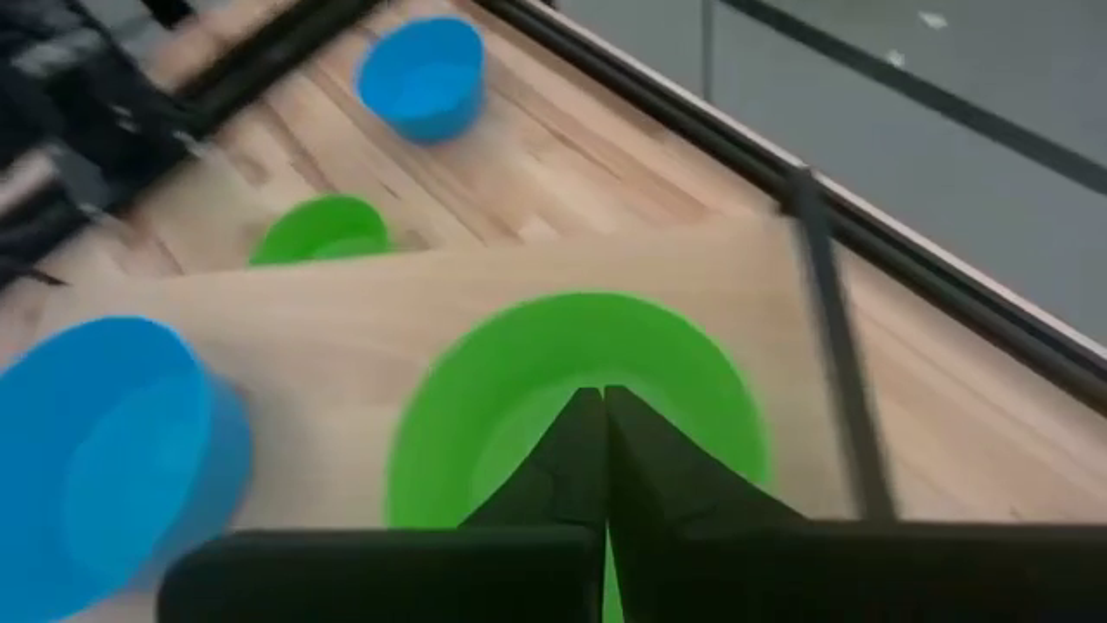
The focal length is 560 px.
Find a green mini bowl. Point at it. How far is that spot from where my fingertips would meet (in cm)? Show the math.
Where the fingertips would meet: at (603, 410), depth ≈ 10.9 cm
Green mini bowl: at (332, 227), depth ≈ 45.5 cm
Forward = object depth - fingertip depth = 45.5 - 10.9 = 34.6 cm
Right of the fingertips ≈ -18.6 cm
Down from the fingertips ≈ -8.9 cm
Straight-line distance = sqrt(forward^2 + right^2 + down^2) = sqrt(34.6^2 + (-18.6)^2 + (-8.9)^2) = 40.3 cm
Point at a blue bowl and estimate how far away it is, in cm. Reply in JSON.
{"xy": [125, 430], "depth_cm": 26.4}
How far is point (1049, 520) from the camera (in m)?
0.32
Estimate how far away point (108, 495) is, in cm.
25.3
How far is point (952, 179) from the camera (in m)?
1.32
